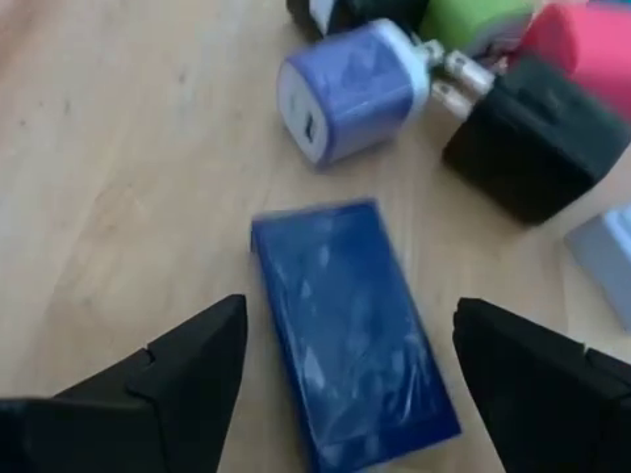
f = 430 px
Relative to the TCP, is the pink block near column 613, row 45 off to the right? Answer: yes
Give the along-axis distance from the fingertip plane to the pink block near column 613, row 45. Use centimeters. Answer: about 5 centimeters
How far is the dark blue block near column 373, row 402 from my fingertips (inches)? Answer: about 1 inch
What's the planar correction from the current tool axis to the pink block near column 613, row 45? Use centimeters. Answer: right 8 centimeters, then up 7 centimeters
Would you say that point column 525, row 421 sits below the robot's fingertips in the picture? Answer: yes
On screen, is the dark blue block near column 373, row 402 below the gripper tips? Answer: yes
